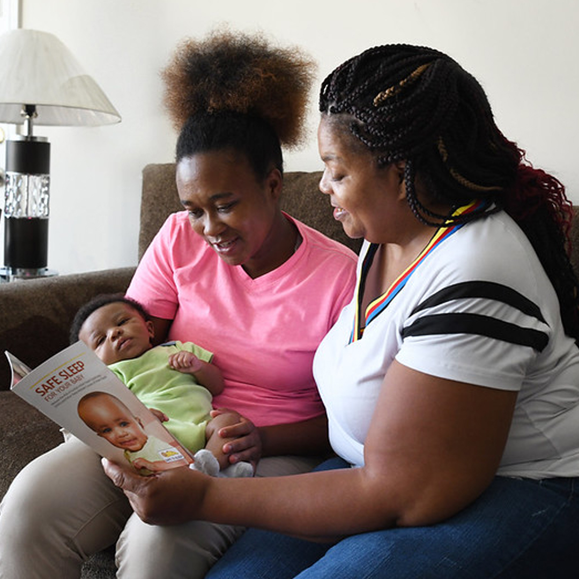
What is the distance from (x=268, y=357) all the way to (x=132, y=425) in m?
0.39

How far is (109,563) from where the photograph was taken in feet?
4.44

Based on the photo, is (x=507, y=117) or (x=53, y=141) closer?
(x=507, y=117)

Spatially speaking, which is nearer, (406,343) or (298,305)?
(406,343)

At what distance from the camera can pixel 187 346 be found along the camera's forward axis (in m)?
1.54

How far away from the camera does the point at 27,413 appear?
170cm

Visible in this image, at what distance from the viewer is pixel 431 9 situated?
1991mm

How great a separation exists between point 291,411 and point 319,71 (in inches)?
43.5

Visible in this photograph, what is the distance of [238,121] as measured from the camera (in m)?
1.51

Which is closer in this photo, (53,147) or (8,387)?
(8,387)

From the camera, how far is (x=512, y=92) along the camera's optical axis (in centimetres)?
187

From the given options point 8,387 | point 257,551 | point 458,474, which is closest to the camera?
point 458,474

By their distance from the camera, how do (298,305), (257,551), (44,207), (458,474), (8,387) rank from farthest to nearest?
(44,207), (8,387), (298,305), (257,551), (458,474)

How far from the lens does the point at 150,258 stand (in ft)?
5.54

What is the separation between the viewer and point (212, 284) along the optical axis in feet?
5.26

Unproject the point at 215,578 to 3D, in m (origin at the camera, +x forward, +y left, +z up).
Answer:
(1.12, 0.10, -0.41)

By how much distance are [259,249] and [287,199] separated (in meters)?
0.43

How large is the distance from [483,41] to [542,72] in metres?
0.17

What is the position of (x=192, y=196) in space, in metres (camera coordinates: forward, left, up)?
(1.47, 0.18, 0.17)

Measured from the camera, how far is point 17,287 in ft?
6.30

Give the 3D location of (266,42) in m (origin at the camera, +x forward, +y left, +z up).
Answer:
(1.62, 0.05, 0.50)

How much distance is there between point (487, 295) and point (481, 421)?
0.15 metres

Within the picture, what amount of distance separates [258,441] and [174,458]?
0.25 meters
